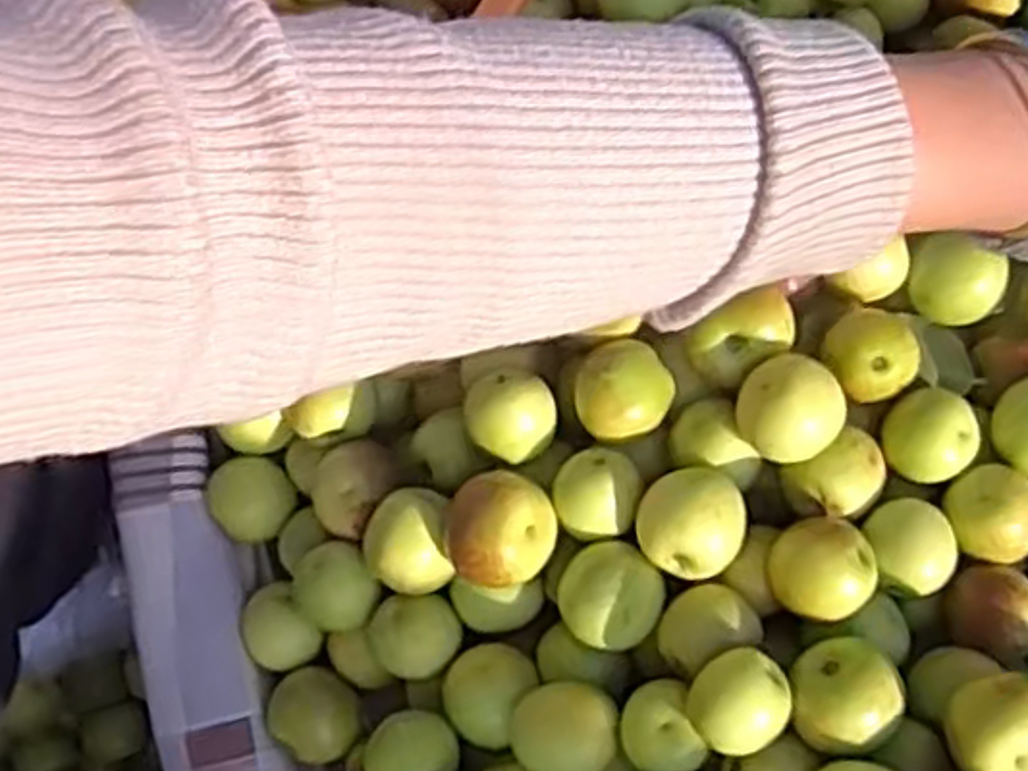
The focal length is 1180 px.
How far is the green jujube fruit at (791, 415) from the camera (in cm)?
38.0
